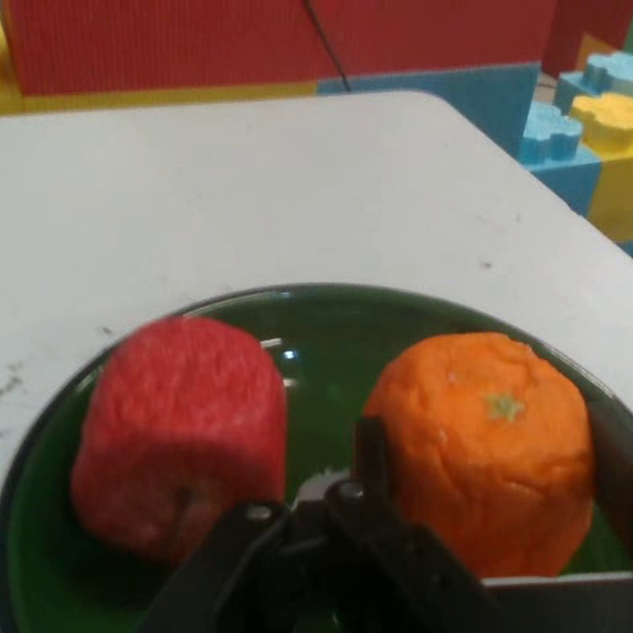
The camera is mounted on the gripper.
- camera-to-orange fruit at (483,442) distance: 16.5 cm.
- the red toy fruit at (181,429) width estimate: 6.4 cm.
- camera-nearest of the green plate and the red toy fruit at (181,429): The red toy fruit.
